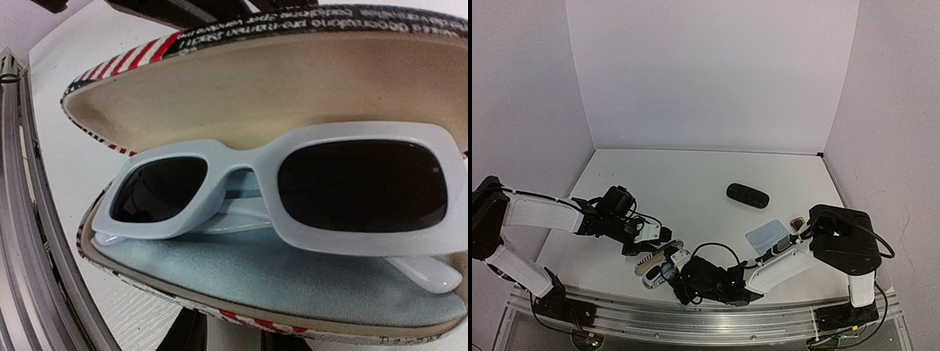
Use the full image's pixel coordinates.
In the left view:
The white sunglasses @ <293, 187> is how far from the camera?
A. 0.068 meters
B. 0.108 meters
A
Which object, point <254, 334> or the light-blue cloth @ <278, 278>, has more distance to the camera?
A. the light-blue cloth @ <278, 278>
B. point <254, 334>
B
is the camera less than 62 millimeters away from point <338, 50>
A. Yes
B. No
A
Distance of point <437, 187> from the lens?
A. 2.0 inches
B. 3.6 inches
A
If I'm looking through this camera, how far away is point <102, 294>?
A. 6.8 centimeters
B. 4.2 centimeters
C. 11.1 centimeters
C
